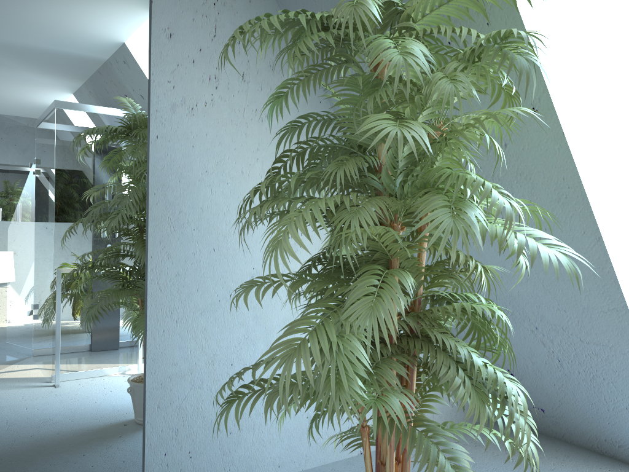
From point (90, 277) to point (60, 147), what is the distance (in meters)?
0.50

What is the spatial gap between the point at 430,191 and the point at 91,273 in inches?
54.9

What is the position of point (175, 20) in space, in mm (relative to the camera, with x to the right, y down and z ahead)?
(-575, -894, 2261)

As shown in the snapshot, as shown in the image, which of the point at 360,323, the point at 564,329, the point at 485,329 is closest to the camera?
the point at 360,323

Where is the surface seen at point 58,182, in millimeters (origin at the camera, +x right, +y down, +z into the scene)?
(-955, -198, 2034)

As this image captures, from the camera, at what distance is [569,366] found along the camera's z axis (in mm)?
2658

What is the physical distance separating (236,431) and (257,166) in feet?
3.93

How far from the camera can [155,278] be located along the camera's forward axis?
223cm

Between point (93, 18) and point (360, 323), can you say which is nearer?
point (360, 323)

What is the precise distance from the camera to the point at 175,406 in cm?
229

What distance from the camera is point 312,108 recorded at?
8.71 feet

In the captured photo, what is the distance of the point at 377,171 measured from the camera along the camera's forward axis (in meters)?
1.54

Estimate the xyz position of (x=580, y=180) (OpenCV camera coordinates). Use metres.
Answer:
(0.97, -0.20, 1.98)

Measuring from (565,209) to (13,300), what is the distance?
2.08 meters

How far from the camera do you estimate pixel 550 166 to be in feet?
6.66

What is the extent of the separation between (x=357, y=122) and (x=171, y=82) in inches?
42.6

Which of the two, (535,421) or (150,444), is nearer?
(150,444)

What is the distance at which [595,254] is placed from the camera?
2.13 metres

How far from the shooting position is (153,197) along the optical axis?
2220mm

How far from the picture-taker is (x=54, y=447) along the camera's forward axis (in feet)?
6.70

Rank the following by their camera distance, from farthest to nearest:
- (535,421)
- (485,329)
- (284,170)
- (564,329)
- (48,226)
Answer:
(535,421), (564,329), (48,226), (284,170), (485,329)

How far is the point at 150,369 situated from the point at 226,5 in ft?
5.21

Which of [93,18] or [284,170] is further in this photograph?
[93,18]
